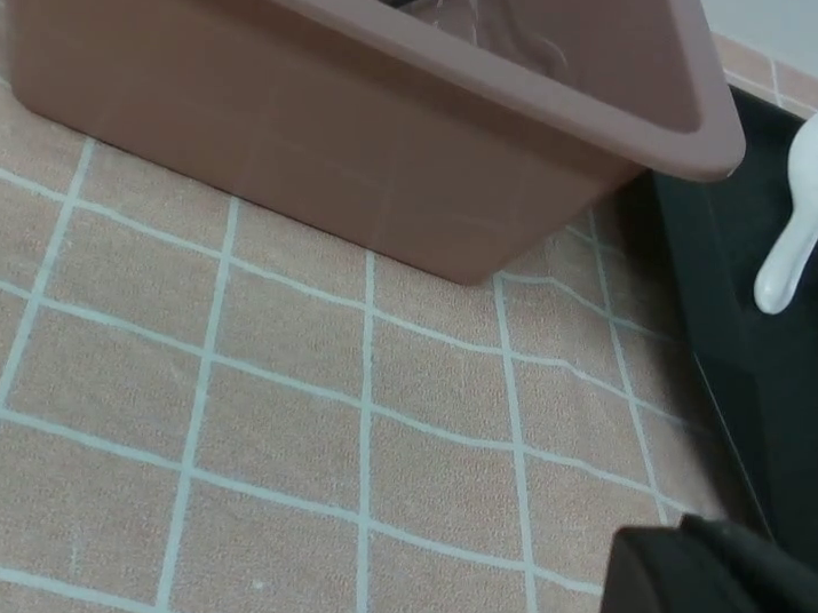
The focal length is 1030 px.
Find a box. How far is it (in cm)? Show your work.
Position in the image: (279, 116)
Edge pixels: (21, 102), (732, 102)
Apparent size = 732 - 21 = 711 px
Real size ≈ 20.5 cm
Distance = focal length * real size / apparent size = 1030 * 20.5 / 711 = 29.7 cm
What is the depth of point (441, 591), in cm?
25.4
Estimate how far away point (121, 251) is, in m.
0.29
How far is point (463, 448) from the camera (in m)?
0.29
